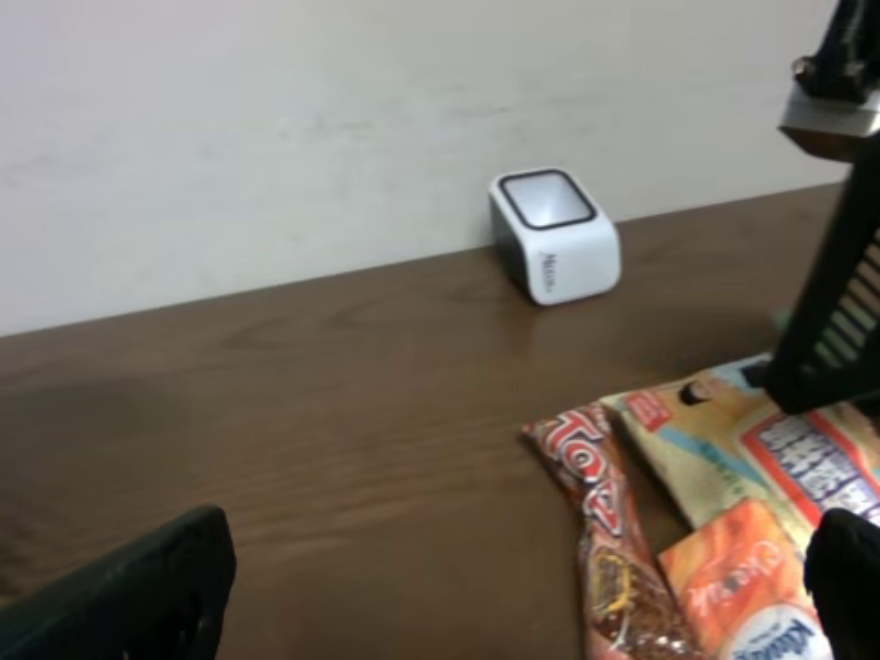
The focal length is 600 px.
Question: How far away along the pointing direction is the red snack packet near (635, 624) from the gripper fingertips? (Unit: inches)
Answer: 3.7 in.

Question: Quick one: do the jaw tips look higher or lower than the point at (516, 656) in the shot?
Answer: Higher.

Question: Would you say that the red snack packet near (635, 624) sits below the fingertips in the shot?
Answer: Yes.

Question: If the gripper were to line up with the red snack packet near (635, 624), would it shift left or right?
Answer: Right.

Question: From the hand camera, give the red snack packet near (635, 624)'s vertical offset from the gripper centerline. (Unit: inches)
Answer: Down: 5.5 in.

